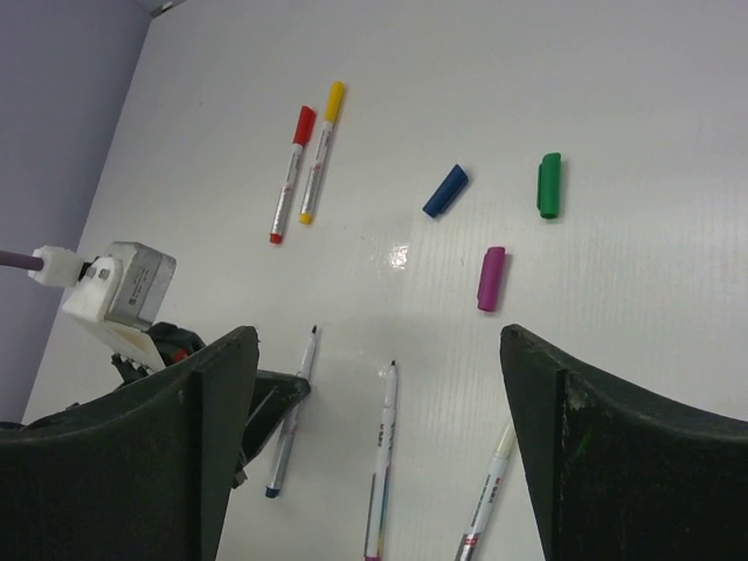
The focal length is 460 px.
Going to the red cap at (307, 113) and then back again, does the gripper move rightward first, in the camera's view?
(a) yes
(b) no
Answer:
b
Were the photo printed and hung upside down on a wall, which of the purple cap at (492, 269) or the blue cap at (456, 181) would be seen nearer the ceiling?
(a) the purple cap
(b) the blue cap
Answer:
a
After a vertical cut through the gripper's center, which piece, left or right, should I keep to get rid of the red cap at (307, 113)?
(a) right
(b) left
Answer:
a
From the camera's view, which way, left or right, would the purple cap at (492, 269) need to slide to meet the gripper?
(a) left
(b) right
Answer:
a
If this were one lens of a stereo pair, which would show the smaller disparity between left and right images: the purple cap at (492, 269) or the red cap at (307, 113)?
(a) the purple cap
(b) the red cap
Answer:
b
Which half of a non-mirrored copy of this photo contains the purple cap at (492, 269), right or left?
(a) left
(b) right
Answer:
b
